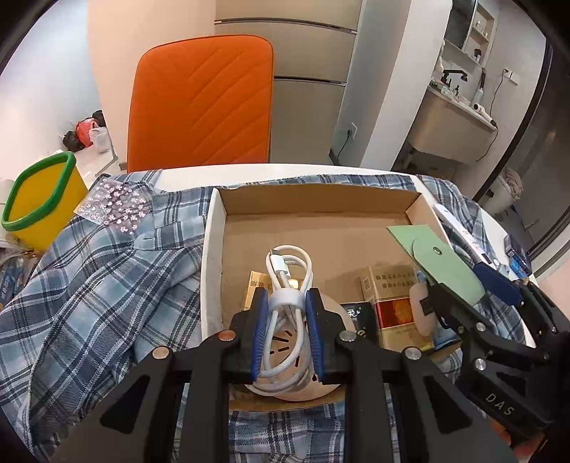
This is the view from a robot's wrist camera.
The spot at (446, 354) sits 127 mm from the camera.
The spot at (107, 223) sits 181 mm from the camera.
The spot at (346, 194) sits 221 mm from the camera.
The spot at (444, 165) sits 1605 mm from the camera.
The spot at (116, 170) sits 1353 mm from the camera.
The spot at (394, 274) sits 181 mm from the camera.
